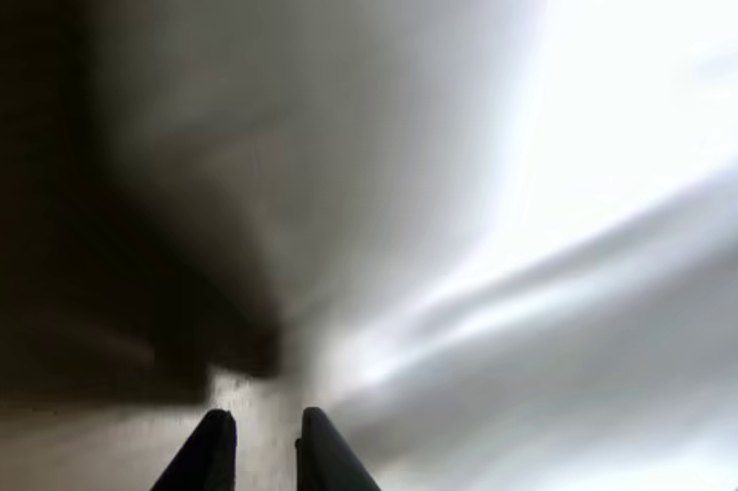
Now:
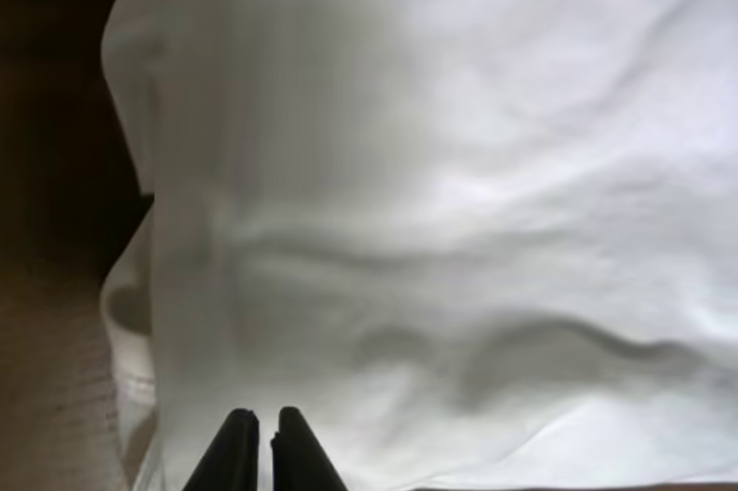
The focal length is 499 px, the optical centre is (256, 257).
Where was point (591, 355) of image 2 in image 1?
out of view
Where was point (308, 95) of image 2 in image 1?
out of view
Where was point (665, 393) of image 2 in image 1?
out of view
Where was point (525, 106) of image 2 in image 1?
out of view
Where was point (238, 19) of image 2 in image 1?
out of view
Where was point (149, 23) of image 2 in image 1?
out of view
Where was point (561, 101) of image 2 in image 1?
out of view
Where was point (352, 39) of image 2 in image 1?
out of view
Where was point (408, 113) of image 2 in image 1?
out of view
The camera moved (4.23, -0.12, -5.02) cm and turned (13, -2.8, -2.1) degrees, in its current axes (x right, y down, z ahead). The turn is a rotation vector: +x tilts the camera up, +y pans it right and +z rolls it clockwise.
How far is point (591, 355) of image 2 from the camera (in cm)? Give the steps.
Same point in image 1: out of view, so can't triangulate
Depth by eye ≈ 17.4 cm
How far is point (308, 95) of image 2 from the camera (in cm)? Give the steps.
Same point in image 1: out of view, so can't triangulate
Depth by eye ≈ 13.9 cm
